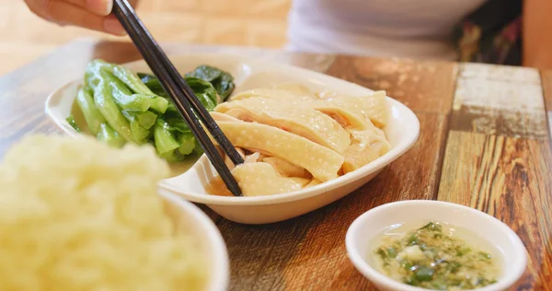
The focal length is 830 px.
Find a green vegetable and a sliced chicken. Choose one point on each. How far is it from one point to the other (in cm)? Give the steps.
Green vegetable: pixel (144, 108), depth ≈ 61.8 cm
Sliced chicken: pixel (331, 98), depth ≈ 67.3 cm
Offset across the image ≈ 14.3 cm
Depth offset = 67.3 − 61.8 = 5.5 cm
Straight-line distance = √(offset across the image² + depth offset²) = √(14.3² + 5.5²) = 15.3 cm
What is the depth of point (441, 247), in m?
0.492
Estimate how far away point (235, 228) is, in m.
0.546
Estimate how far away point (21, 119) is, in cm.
70.6
